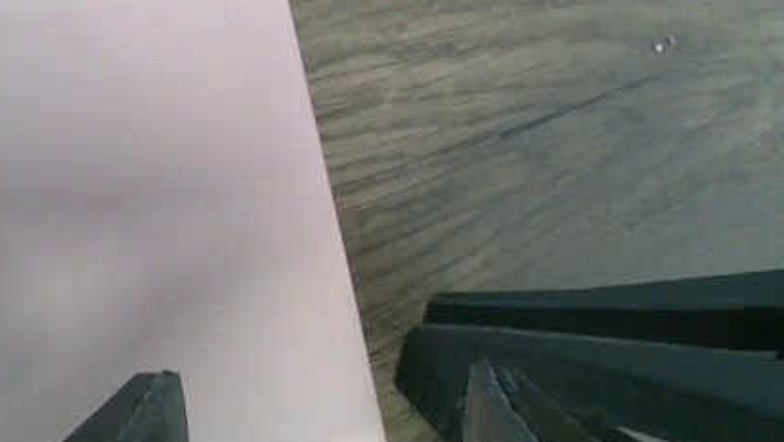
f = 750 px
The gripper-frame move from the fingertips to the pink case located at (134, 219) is 3 cm left, 1 cm up and 4 cm forward.
